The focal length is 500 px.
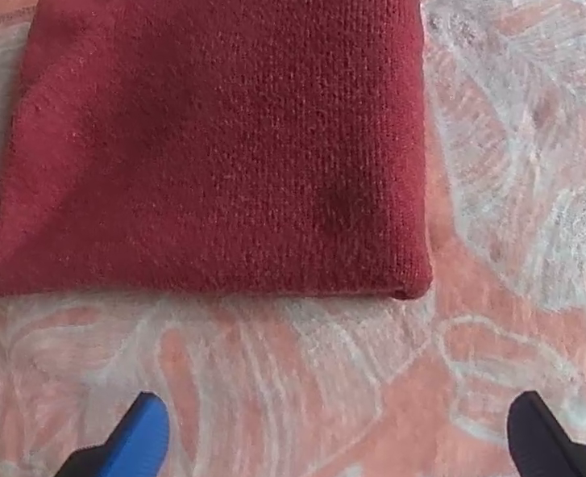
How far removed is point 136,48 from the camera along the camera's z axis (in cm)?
25.0

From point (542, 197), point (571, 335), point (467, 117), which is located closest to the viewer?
point (571, 335)

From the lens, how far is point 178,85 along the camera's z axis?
23.1 centimetres

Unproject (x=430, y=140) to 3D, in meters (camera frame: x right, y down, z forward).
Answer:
(0.067, -0.049, 0.236)

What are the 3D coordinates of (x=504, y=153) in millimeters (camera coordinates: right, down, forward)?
(102, -42, 224)

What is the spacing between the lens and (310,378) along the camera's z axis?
21.2 centimetres

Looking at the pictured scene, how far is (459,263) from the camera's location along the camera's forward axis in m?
0.211

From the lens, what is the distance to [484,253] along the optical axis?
0.687 ft

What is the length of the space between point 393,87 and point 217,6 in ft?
0.351

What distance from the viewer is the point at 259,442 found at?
21.1 cm

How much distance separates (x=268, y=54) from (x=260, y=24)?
0.065 feet

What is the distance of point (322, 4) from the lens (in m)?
0.217

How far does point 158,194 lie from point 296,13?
0.106 meters

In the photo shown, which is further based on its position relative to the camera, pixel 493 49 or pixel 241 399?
pixel 493 49

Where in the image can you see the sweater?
(223, 105)

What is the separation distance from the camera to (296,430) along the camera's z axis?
20.8 centimetres

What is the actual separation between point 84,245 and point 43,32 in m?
0.146

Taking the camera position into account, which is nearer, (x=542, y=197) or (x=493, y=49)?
(x=542, y=197)
